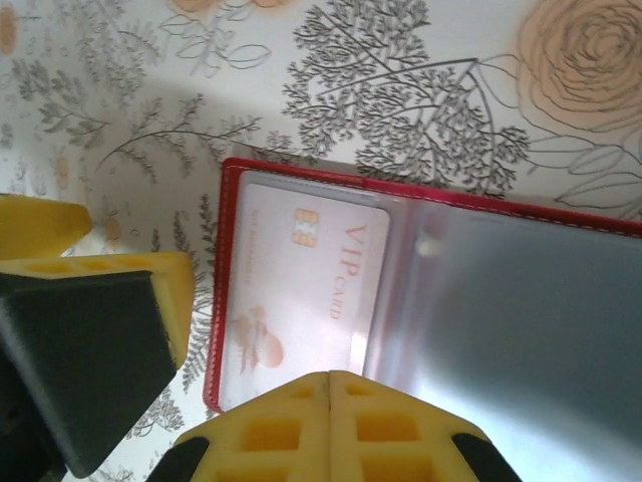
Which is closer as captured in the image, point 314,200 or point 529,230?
point 529,230

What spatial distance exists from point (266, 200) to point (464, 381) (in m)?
0.089

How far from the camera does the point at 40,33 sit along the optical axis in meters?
0.221

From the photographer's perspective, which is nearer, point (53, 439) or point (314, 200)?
point (53, 439)

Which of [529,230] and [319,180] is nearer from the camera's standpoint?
[529,230]

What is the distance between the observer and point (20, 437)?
9.9cm

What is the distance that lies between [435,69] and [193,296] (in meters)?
0.111

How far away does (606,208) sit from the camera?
0.091 meters

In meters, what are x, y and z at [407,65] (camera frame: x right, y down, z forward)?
(0.024, -0.051, 0.113)

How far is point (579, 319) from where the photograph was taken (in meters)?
0.096

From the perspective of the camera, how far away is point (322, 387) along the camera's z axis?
0.265 feet

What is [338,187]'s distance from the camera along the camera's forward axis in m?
0.128

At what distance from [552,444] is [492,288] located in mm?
43

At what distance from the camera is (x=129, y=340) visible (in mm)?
109

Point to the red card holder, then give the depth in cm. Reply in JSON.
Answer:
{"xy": [214, 331], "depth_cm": 16.4}

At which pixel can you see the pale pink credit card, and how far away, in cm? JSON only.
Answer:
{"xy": [301, 291], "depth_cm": 13.9}

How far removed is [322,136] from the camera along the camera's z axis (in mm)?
130

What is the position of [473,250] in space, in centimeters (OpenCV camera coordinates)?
(4.1, 0.3, 10.8)

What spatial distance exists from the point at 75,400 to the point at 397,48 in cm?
13.0
